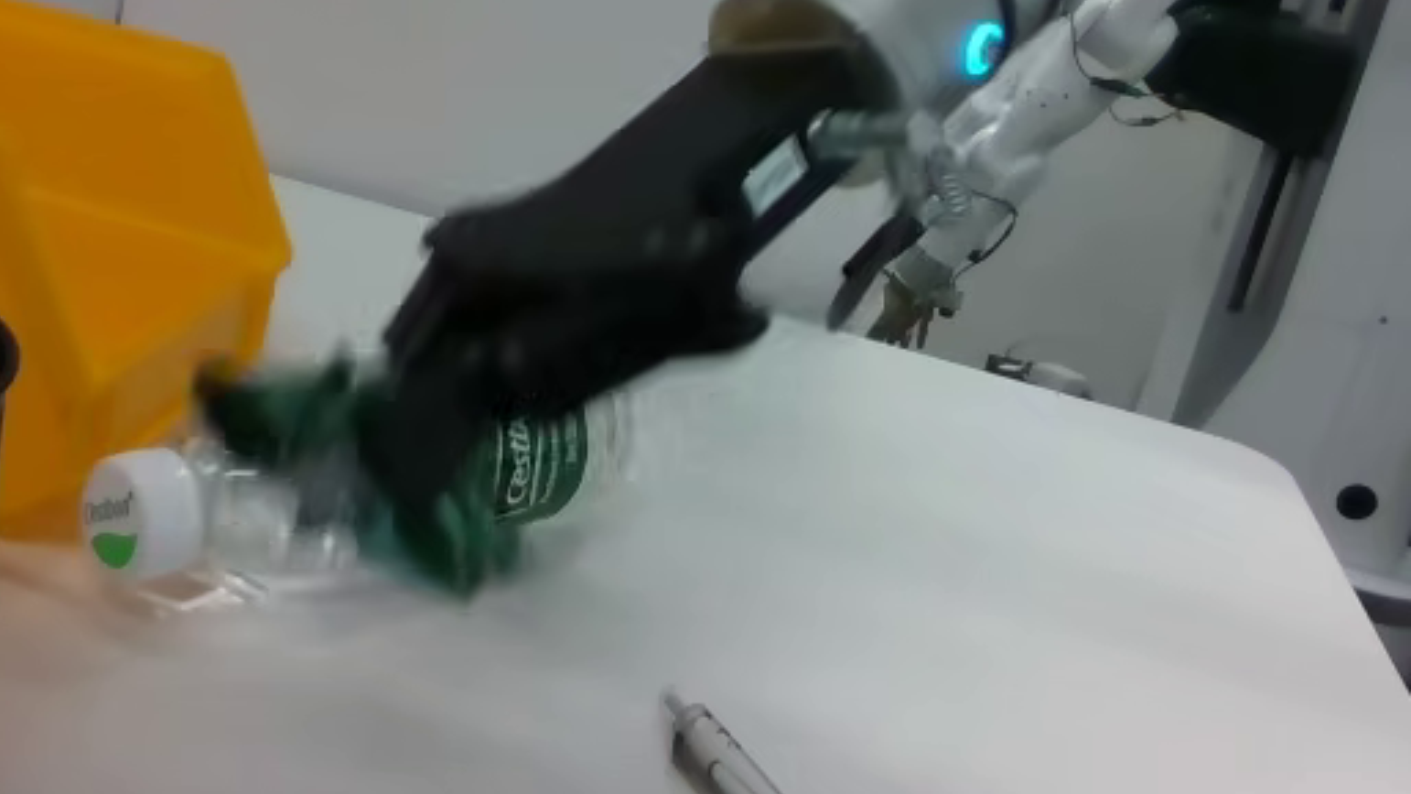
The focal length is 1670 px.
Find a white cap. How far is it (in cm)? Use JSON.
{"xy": [138, 501], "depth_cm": 41.5}
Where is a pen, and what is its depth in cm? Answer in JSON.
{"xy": [706, 751], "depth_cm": 41.9}
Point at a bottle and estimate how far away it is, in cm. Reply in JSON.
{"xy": [188, 523], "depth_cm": 42.0}
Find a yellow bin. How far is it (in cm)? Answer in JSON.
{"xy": [59, 166], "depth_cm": 55.5}
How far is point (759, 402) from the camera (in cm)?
68.9
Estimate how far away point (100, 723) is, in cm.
39.4
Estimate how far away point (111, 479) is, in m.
0.420
